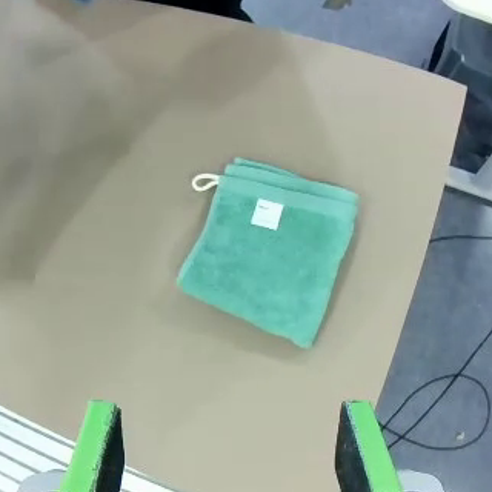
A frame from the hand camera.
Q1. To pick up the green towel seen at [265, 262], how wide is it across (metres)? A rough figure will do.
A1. Around 0.16 metres across.

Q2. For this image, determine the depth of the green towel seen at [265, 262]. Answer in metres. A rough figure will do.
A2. About 0.63 metres from the camera.

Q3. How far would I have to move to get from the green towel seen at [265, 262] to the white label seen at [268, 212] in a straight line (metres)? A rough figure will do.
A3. Somewhere around 0.06 metres.

